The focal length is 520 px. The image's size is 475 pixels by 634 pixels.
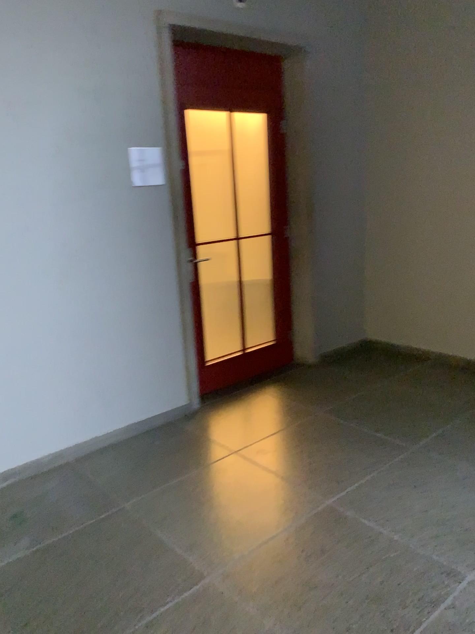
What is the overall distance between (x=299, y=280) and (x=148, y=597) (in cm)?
273

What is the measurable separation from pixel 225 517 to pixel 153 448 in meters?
0.83

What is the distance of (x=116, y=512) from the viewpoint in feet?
8.03

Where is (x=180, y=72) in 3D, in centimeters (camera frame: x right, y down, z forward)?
(-36, -152, 334)

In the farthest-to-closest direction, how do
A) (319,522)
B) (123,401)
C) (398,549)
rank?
(123,401), (319,522), (398,549)

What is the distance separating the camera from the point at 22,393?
9.12 feet

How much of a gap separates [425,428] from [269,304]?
1604mm

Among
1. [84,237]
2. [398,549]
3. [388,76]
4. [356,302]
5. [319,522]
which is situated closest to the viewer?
[398,549]

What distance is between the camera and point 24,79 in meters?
2.59

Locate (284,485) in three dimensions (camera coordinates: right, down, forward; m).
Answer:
(0.24, 0.87, 2.59)

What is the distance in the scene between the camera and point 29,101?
262cm

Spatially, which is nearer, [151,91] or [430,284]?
[151,91]

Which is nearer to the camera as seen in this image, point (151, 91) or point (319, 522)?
point (319, 522)

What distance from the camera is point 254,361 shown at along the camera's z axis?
163 inches

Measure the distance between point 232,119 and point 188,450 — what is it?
229 centimetres

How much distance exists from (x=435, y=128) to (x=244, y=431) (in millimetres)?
2597

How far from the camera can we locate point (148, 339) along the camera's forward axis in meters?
3.27

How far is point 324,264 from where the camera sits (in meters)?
4.29

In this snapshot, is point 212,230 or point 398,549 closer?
point 398,549

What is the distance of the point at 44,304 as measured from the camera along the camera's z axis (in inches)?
110

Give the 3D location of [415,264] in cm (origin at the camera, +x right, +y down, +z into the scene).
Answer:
(144, -36, 420)

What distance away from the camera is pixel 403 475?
2607mm

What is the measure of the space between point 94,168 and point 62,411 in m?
1.37
